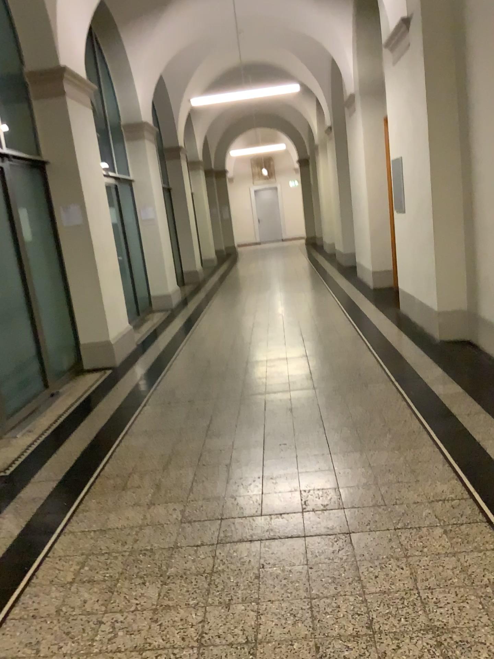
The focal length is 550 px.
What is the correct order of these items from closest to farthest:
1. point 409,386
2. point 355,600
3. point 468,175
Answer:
point 355,600 < point 409,386 < point 468,175

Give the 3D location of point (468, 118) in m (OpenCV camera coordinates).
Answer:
(1.88, -1.72, 4.63)

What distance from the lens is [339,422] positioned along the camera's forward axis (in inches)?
145

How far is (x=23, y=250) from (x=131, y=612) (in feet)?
11.9

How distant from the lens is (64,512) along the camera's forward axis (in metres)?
2.91

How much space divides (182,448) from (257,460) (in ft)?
1.88

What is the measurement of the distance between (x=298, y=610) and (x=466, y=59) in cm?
440

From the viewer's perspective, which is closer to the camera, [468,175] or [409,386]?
[409,386]

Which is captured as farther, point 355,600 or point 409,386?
point 409,386

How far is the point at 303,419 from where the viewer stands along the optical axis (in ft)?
12.5

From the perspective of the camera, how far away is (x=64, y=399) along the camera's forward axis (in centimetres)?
482

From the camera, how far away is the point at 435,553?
2.23m

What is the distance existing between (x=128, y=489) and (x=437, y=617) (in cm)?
179

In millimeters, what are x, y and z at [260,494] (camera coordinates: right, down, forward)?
(74, 904, 2881)

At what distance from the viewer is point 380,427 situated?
11.5ft

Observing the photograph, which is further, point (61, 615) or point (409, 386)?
point (409, 386)

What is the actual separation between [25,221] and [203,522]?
343 centimetres

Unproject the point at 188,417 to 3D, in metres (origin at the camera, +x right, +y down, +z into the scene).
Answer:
(-0.44, 0.71, 4.12)

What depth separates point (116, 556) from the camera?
8.14 feet

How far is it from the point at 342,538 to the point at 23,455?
2.33m

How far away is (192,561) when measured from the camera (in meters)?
2.38

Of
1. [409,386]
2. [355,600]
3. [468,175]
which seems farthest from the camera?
[468,175]

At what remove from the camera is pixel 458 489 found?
267cm
